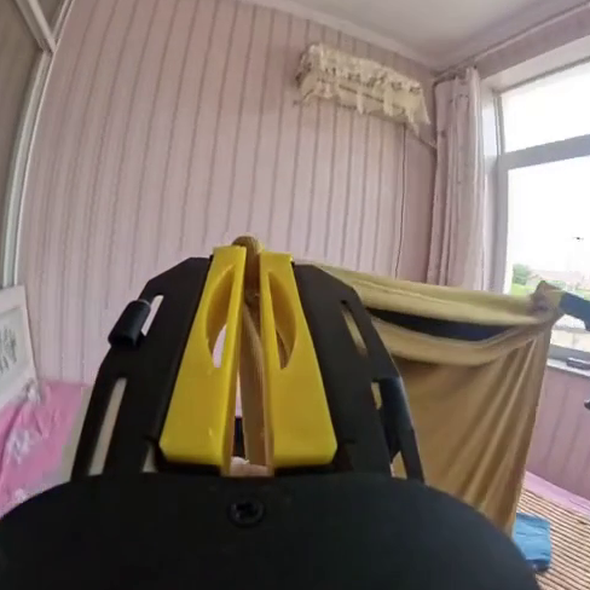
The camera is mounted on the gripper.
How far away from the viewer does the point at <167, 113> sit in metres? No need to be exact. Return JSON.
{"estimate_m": 2.0}
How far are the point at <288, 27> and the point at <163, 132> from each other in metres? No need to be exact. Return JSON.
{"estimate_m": 1.4}
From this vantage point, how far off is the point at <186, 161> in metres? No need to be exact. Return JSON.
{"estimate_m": 2.1}
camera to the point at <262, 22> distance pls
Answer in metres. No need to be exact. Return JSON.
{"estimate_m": 2.1}
